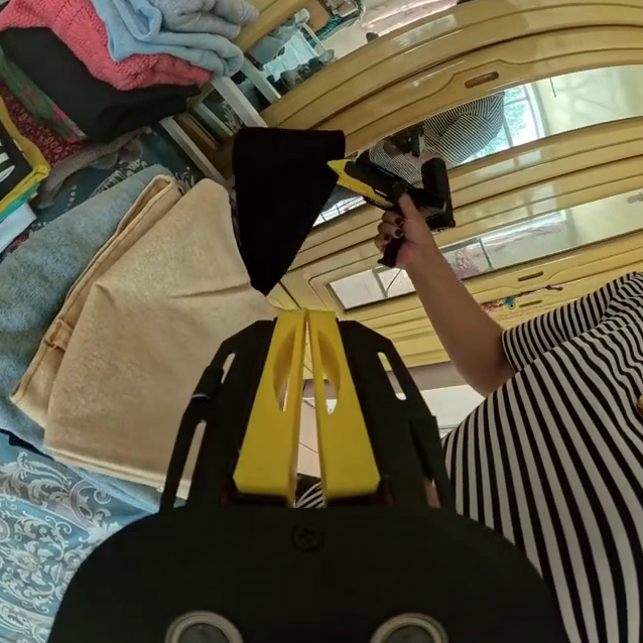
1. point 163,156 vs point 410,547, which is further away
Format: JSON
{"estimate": "point 163,156"}
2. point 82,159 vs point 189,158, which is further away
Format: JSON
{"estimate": "point 189,158"}
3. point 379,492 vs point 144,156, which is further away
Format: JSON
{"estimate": "point 144,156"}
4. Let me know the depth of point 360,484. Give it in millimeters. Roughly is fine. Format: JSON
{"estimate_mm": 62}
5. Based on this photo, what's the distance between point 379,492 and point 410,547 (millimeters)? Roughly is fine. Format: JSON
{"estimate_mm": 18}
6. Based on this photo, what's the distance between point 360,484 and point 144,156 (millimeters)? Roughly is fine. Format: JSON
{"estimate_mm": 1102}
